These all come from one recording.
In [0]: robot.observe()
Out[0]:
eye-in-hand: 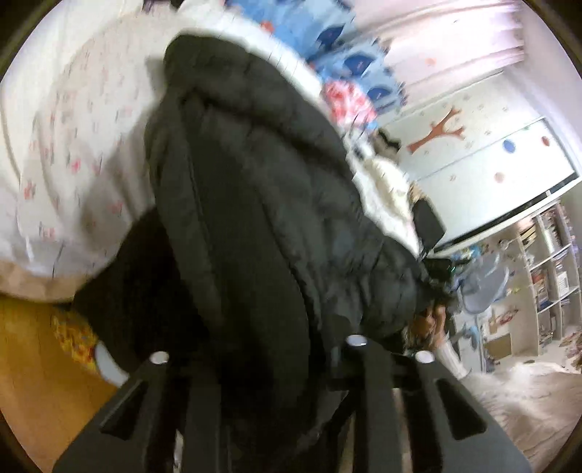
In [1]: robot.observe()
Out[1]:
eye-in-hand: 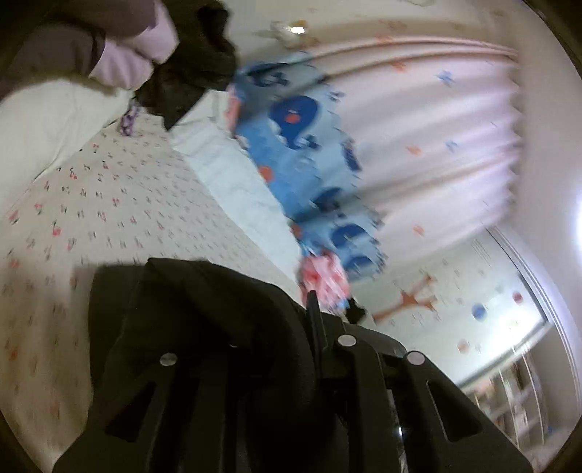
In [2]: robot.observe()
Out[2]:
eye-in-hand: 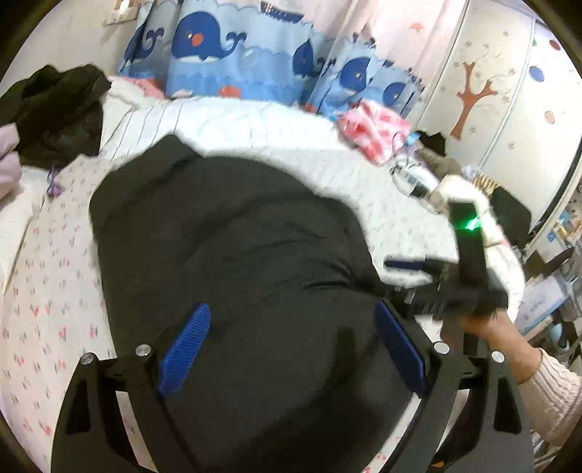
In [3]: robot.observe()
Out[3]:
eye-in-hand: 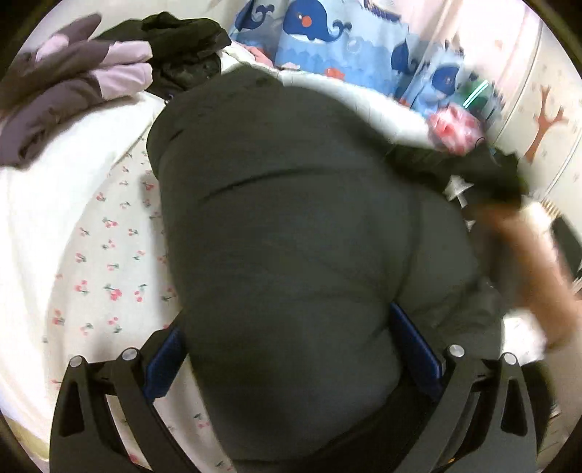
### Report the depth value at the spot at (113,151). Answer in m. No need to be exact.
0.22 m

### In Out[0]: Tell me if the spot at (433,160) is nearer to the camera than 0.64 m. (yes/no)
no

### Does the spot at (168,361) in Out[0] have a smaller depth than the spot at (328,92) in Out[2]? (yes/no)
yes

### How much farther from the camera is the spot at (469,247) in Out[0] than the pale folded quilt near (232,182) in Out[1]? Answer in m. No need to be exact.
0.65 m

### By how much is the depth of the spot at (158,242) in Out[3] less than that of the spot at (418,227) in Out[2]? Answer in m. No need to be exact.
0.33 m

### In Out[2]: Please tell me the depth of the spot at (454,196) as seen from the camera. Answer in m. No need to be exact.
0.65 m

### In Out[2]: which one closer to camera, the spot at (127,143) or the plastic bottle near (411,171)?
the spot at (127,143)

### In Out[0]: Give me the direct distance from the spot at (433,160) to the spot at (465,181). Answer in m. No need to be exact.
0.33 m

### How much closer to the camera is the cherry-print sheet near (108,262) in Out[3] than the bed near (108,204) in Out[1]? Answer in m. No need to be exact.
0.08 m

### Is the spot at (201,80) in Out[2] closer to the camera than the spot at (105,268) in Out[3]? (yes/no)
no

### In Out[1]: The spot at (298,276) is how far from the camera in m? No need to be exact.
1.09 m

